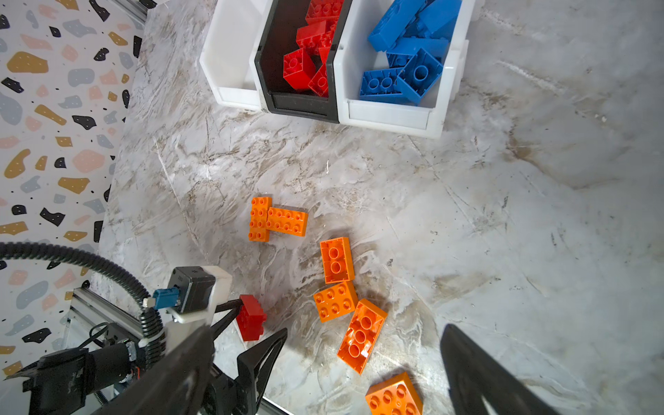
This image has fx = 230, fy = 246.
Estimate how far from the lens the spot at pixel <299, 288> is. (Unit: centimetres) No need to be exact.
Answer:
32
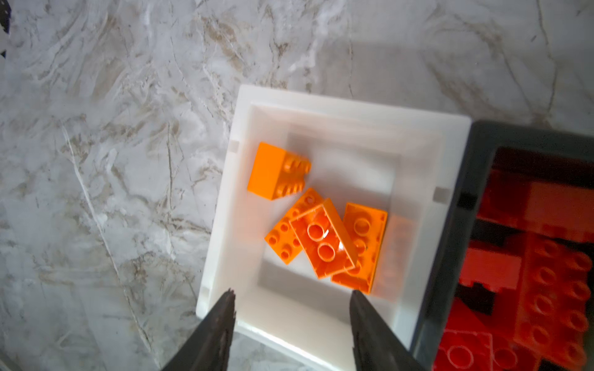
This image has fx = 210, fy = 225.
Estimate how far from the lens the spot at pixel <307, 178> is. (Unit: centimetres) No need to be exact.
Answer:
19
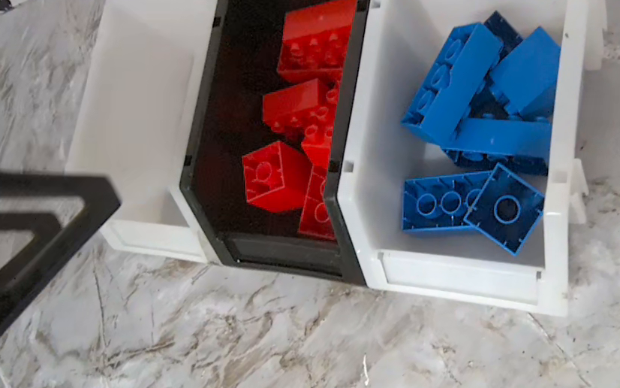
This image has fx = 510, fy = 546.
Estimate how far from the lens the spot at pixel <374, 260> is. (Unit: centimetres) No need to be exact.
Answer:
29
